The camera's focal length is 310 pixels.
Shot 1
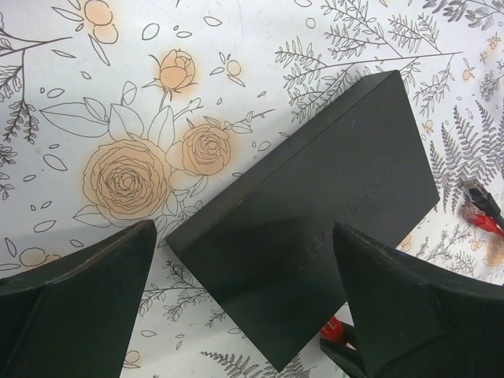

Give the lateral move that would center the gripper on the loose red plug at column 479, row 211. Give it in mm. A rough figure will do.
right by 206 millimetres

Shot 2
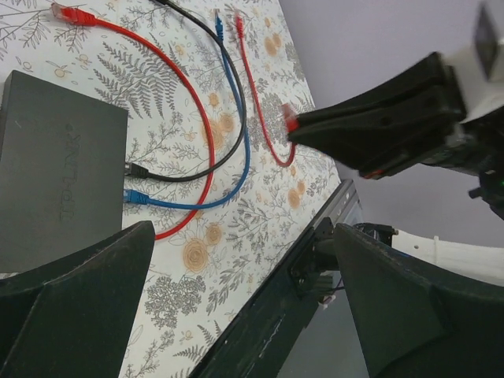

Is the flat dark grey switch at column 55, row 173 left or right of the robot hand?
left

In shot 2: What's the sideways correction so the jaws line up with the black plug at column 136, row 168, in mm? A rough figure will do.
left by 115 millimetres

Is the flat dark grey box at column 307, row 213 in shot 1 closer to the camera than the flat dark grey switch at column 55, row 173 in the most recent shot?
yes

